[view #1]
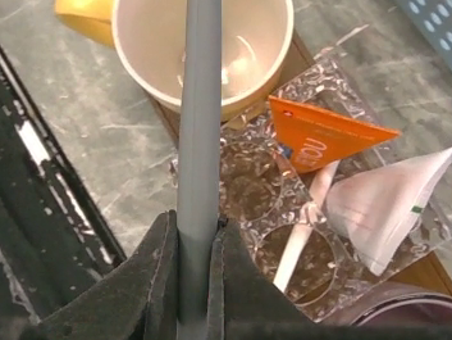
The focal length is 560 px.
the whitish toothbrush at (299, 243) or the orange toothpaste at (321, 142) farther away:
whitish toothbrush
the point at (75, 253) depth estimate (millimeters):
372
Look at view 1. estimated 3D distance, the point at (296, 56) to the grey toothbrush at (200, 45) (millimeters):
234
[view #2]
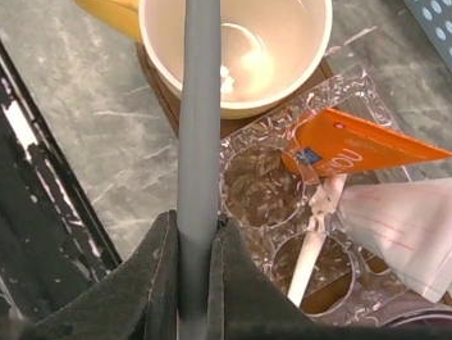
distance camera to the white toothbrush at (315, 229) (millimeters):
253
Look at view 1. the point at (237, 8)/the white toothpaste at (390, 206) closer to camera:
white toothpaste at (390, 206)
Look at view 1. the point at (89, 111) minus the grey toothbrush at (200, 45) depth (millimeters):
260
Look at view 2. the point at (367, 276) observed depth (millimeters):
252
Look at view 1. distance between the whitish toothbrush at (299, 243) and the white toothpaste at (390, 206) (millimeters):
78
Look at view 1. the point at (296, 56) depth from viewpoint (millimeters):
342
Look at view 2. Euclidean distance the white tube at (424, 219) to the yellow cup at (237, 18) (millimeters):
173
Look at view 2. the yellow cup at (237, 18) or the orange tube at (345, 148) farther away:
yellow cup
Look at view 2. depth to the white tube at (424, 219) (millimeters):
200
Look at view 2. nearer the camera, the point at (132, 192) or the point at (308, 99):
point at (308, 99)
